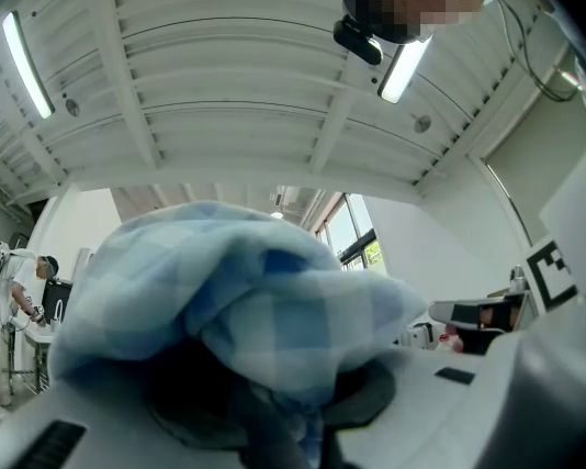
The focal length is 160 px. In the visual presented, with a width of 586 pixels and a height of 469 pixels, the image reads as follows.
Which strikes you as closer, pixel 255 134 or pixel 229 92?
pixel 229 92

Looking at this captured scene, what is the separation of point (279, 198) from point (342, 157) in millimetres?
4167

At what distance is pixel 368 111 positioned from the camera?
1.512 metres

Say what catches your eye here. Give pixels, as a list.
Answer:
- cloth [248, 304]

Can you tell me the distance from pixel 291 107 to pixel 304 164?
732mm

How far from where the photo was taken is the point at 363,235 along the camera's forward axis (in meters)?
4.521

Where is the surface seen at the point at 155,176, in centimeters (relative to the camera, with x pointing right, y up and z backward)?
(-159.4, 72.2, -151.1)

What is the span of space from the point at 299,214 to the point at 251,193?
7.874ft

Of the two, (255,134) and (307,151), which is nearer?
(255,134)

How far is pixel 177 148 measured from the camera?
156.0 cm

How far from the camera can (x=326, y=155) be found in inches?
70.48

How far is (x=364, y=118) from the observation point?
1579 millimetres

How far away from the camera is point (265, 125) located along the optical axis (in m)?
1.573

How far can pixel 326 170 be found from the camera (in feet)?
6.831

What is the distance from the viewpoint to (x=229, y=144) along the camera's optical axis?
5.538ft

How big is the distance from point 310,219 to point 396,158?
17.842 ft

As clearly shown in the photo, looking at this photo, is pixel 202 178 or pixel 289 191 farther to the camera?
pixel 289 191

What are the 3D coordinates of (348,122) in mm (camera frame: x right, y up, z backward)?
(631, 1223, -1628)
